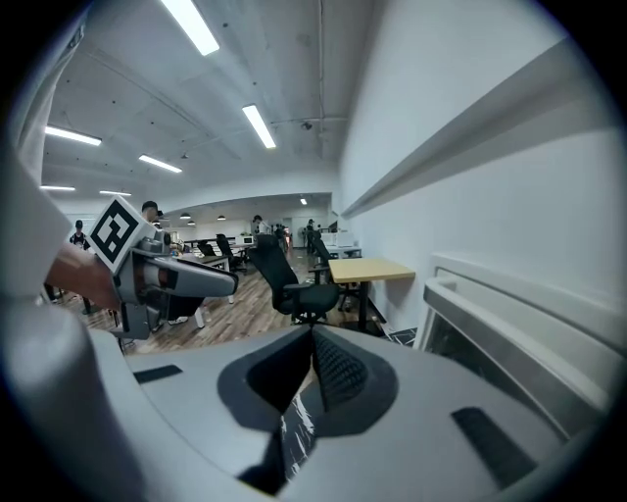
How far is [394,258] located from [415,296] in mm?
452

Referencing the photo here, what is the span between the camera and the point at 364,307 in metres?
1.299

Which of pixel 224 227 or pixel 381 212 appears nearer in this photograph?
pixel 381 212

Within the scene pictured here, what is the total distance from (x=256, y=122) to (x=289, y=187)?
194.5cm

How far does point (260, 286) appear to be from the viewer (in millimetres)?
2846

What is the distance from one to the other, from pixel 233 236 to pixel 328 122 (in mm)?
4140

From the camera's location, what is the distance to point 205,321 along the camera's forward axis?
4.975 ft

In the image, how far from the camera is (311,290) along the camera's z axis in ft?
4.249

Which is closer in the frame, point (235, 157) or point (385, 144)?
point (385, 144)

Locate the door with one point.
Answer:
[510, 332]

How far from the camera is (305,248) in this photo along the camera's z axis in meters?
4.534

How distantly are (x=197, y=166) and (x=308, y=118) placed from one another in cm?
352.7

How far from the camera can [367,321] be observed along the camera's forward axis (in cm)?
151.1

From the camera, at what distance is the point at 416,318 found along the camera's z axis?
906 mm

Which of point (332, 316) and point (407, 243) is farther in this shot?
point (332, 316)

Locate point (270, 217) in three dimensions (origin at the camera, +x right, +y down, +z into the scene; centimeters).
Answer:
(-141.1, -107.4, 439.5)

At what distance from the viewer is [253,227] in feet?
14.615

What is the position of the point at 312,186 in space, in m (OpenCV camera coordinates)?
(-0.118, -1.731, 3.733)
